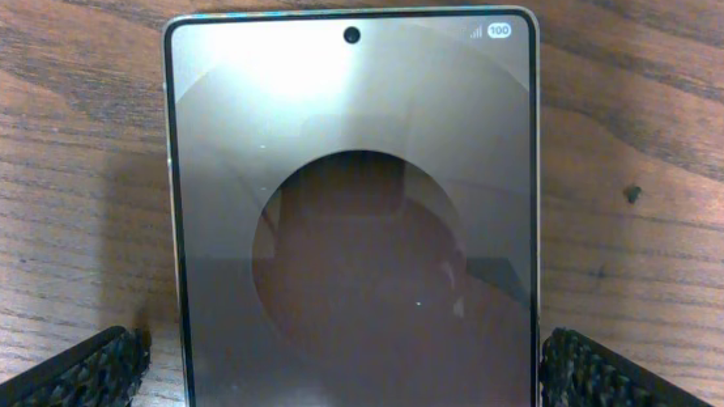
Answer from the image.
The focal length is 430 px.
How far is the phone at (352, 229) from me, looking through this camera, in centimeters? Answer in a sentence.
The image puts the phone at (352, 229) at a depth of 9.1 cm.
Not the pixel distance, the real one: how far is the phone at (352, 229) from the spot at pixel (161, 111), in centimeters? Answer in a sentence.
The direct distance between the phone at (352, 229) and the spot at pixel (161, 111) works out to 4.8 cm.
What distance separates the spot at pixel (92, 185) from the camera, in centimeters? Answer in a sentence.
The spot at pixel (92, 185) is at a depth of 8.9 cm.
how far away is the spot at pixel (605, 268) from the camera in this shot
Give it in centimeters. Answer in a sentence.
Seen from the camera, the spot at pixel (605, 268) lies at a depth of 10.3 cm.
Not the pixel distance, the real one: how far is the spot at pixel (92, 185) from the spot at pixel (533, 350), in centimeters? Answer in a sentence.
The vector from the spot at pixel (92, 185) to the spot at pixel (533, 350) has a length of 10.4 cm.
Report the depth value at the spot at pixel (357, 203). Give it in centimeters. Answer in a sentence.
The range from the camera to the spot at pixel (357, 203) is 9.0 cm.
What depth would a depth sensor at the camera report for the spot at pixel (279, 322), in centimeters? Answer in a sentence.
The camera depth at the spot at pixel (279, 322) is 9.1 cm.
Distance, the spot at pixel (139, 340) to the spot at pixel (357, 203), in centimeters? Answer in a sentence.
The Euclidean distance from the spot at pixel (139, 340) to the spot at pixel (357, 203) measures 5.8 cm.
